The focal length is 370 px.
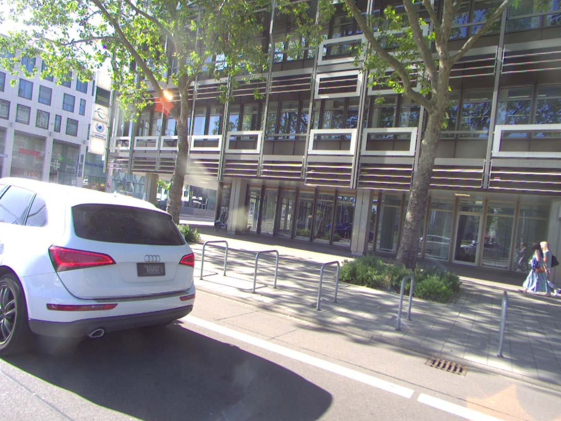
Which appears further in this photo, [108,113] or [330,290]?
[108,113]

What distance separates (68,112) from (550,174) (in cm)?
6441

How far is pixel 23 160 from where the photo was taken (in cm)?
5688

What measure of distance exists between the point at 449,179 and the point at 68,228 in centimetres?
1355

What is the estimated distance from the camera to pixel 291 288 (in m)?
8.58

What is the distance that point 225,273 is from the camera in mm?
9149

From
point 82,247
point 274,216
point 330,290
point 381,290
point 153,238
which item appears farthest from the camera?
point 274,216

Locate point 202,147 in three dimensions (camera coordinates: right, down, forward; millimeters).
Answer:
(-4674, -3620, 21939)

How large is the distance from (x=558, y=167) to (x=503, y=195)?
94.9 inches

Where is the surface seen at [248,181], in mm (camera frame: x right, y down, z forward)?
(-1873, -1627, 21741)

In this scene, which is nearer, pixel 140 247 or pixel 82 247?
pixel 82 247

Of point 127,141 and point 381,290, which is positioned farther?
point 127,141

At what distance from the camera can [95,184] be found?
66.1 meters

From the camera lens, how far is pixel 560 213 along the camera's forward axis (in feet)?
43.7

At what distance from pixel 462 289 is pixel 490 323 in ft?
13.2

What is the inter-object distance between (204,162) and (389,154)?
11135mm

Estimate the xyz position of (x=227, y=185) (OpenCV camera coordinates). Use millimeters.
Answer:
(-3534, -1627, 24832)

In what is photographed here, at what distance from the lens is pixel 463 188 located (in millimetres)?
14548

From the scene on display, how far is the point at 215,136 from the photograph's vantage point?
22681 millimetres

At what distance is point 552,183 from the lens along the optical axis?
12273 mm

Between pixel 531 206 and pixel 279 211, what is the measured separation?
42.9 ft

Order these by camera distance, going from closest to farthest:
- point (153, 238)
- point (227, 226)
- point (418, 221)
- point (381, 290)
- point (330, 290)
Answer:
point (153, 238), point (330, 290), point (381, 290), point (418, 221), point (227, 226)

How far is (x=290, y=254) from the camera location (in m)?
14.8
